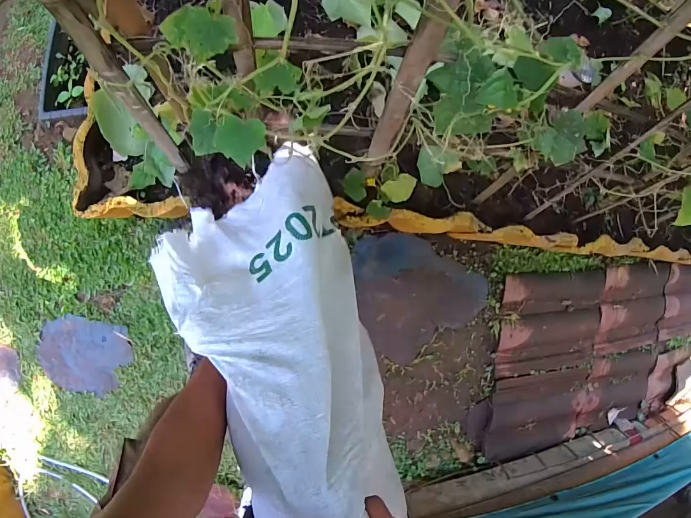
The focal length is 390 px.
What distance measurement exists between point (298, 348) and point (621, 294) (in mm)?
1251

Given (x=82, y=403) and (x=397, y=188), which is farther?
(x=82, y=403)

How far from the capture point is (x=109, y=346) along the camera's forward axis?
37.05 inches

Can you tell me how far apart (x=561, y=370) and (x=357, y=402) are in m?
1.06

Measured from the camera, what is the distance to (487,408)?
1.15 m

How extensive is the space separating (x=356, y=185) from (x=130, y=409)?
92.6cm

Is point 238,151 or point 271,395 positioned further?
point 238,151

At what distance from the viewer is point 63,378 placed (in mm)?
925

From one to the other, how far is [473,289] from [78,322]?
1141 mm

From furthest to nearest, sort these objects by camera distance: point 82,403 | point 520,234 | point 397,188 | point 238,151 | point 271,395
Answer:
point 82,403, point 520,234, point 397,188, point 238,151, point 271,395

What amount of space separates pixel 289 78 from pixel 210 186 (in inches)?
14.56

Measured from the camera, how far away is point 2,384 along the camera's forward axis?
913 millimetres

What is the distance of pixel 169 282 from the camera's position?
487mm

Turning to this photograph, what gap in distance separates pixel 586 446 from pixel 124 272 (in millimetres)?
1638

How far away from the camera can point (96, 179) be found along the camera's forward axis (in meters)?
0.73

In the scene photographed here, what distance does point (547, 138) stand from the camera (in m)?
0.45

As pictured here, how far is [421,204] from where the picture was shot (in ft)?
2.76

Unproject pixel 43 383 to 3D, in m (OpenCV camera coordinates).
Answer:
(-0.956, 0.384, 0.925)

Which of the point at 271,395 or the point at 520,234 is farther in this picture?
the point at 520,234

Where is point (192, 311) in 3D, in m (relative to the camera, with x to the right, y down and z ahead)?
(-0.190, 0.064, 0.461)

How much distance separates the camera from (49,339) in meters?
0.90

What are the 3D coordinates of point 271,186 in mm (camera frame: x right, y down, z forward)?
(-116, -115, 607)

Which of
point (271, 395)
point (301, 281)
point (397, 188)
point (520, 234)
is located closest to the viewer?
point (271, 395)
